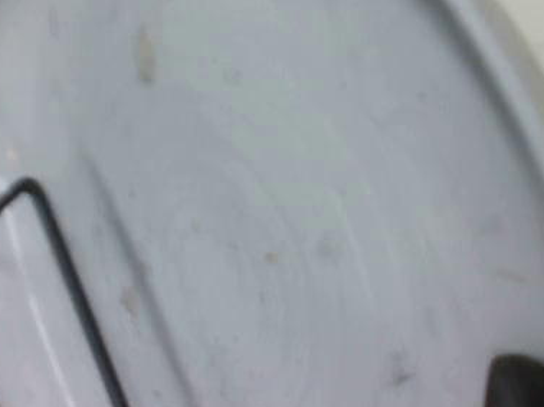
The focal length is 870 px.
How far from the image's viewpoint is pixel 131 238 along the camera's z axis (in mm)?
194

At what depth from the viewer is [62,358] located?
0.233 m

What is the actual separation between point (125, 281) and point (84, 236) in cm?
1.8

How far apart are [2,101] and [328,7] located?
0.109 metres

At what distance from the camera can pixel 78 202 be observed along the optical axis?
0.677 feet

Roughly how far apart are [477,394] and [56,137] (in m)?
0.117

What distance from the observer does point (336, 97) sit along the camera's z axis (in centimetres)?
14.1

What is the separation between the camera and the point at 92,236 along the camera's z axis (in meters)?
0.206

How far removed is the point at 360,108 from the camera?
0.454ft

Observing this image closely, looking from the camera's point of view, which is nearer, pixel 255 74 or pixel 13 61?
pixel 255 74

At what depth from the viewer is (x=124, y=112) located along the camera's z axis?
7.23 inches

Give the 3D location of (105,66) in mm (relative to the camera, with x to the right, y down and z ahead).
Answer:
(-36, -29, 184)

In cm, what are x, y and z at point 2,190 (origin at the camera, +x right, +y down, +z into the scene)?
(-7.1, -0.3, 22.5)

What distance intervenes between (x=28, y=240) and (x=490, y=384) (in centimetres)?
14.8

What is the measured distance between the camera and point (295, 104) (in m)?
0.148

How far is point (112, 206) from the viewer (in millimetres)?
196

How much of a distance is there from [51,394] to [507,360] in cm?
15.4

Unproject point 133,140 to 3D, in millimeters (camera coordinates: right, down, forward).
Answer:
(-30, -14, 184)
